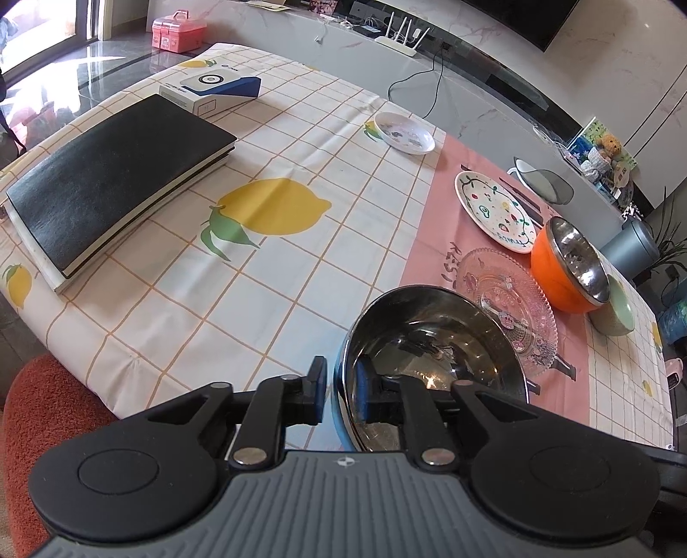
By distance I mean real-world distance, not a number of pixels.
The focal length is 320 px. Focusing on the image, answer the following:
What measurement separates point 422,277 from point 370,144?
0.204 m

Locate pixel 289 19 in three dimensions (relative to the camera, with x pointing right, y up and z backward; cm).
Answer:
(-26.9, 129.9, -113.7)

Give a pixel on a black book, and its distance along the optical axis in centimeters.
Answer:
[112, 180], 20.4 centimeters

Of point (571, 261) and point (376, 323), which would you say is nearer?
point (376, 323)

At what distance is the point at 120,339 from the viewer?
0.172m

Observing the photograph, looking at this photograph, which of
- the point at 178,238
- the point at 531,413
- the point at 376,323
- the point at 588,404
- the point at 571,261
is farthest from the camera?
the point at 571,261

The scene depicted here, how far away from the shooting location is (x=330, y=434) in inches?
7.50

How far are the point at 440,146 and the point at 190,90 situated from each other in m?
0.370

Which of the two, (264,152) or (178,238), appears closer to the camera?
(178,238)

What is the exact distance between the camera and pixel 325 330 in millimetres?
232

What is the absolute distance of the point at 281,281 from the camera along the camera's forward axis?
24.2 cm

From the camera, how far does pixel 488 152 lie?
4.363 ft

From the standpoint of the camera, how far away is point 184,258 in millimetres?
222

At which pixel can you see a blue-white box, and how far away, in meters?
(211, 88), 0.304 meters

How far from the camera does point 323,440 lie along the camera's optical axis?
18.7 centimetres

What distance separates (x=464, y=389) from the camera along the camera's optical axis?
9.2 cm

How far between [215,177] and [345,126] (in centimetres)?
20.8

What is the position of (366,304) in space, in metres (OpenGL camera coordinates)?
(0.017, -0.014, -0.256)

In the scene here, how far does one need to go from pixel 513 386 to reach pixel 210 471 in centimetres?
18.1

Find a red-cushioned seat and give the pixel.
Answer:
[47, 412]
